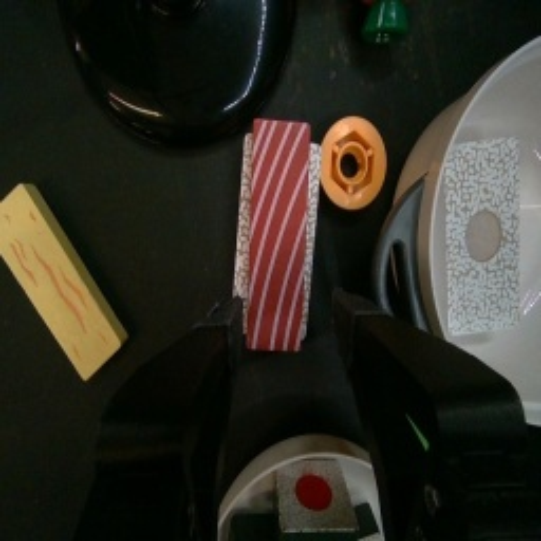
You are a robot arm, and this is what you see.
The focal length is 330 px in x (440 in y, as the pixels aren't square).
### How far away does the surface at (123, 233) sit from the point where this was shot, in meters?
about 0.205 m

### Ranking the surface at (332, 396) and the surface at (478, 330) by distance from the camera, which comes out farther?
the surface at (332, 396)

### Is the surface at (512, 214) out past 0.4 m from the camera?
no

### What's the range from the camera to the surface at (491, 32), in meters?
about 0.202 m

